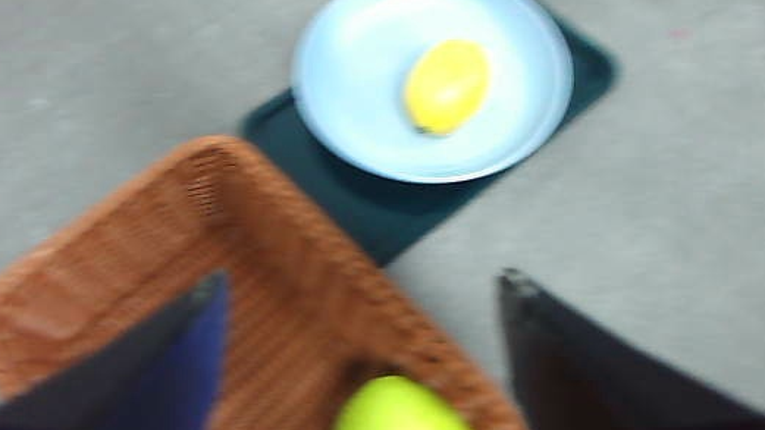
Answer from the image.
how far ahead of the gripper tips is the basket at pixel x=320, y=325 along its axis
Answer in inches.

9.8 inches.

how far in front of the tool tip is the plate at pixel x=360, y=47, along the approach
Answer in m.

0.435 meters.

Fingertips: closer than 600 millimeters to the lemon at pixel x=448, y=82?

Yep.

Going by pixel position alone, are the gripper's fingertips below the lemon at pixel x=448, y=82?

Yep.

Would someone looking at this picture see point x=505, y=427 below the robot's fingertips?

Yep.

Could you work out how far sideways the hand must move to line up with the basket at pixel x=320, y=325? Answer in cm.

Left by 2.8 centimeters.

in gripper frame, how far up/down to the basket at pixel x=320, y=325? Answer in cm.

Down by 17.3 centimeters.

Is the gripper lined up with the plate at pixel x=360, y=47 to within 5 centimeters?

Yep.

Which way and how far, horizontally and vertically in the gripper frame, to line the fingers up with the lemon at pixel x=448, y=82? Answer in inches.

Right by 2.3 inches and down by 1.6 inches.

